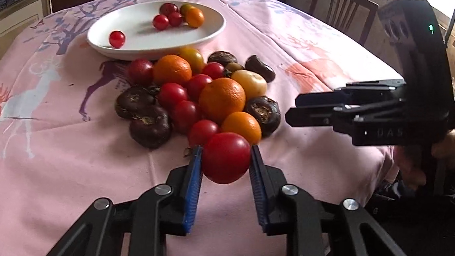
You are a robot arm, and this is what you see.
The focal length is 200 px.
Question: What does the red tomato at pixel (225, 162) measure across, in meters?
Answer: ~0.027 m

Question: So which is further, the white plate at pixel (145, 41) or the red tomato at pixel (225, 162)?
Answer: The white plate

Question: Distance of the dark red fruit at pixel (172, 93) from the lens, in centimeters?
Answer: ~20.4 cm

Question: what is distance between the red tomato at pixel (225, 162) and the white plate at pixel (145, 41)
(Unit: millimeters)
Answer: ~296 mm

